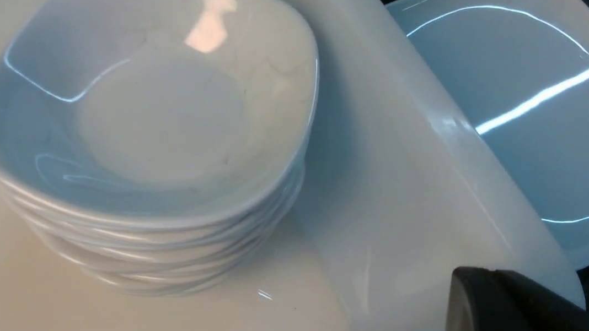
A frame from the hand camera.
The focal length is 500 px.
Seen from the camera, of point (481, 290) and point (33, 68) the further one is point (33, 68).
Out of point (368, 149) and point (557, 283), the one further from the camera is point (368, 149).
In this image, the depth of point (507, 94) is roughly 0.404 m.
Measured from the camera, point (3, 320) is 0.270 m away.
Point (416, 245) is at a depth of 0.215 m.
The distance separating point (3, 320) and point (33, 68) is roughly 0.151 m.
